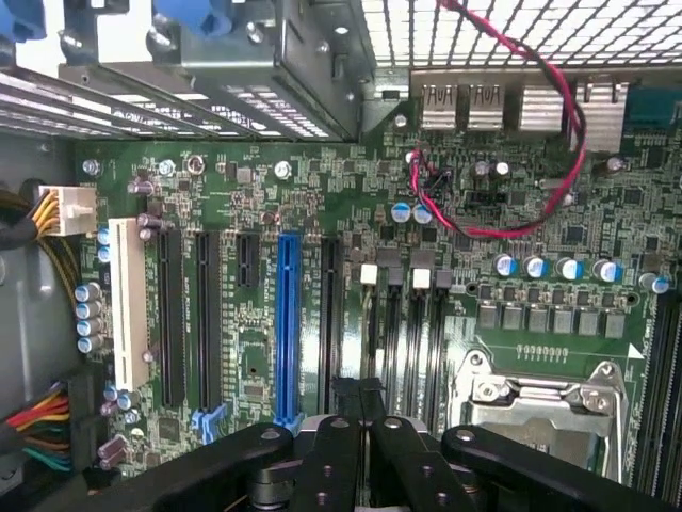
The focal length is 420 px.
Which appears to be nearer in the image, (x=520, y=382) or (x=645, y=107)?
(x=645, y=107)

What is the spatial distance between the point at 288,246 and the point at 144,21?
0.388 ft

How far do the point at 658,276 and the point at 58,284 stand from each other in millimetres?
282

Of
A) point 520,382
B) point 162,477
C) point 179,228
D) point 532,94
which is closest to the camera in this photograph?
point 162,477

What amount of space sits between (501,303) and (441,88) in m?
0.096

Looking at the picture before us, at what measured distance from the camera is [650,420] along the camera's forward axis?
0.184 metres

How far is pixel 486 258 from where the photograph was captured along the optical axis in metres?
0.187

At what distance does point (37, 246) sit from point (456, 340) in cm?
20.8

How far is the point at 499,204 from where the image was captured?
0.578 feet

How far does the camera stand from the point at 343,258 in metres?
0.197

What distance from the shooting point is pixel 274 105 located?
0.119 meters

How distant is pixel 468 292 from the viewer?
191mm

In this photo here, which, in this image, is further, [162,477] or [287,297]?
[287,297]

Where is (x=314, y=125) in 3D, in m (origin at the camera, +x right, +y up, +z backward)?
(-0.009, 0.049, -0.152)

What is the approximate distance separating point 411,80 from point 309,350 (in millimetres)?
129

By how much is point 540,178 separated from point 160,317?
0.191 m

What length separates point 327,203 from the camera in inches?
7.70

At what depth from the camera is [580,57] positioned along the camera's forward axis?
13.1 centimetres

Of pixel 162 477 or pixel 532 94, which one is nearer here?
pixel 162 477

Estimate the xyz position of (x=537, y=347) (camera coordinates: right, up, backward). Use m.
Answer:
(0.089, -0.039, -0.189)

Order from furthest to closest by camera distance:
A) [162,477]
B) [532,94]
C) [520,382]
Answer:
[520,382] → [532,94] → [162,477]

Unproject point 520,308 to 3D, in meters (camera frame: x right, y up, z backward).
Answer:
(0.079, -0.021, -0.182)

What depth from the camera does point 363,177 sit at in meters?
0.192
